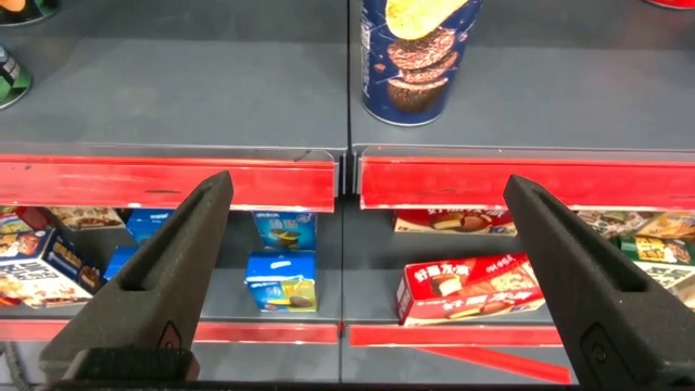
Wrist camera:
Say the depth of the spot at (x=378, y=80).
I'd say 266 mm.
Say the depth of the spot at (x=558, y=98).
I'd say 299 mm.
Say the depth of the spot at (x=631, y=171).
I'd say 264 mm.
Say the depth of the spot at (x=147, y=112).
I'd say 283 mm.
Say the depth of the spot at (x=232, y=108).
I'd say 290 mm.
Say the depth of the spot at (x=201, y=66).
I'd say 320 mm.
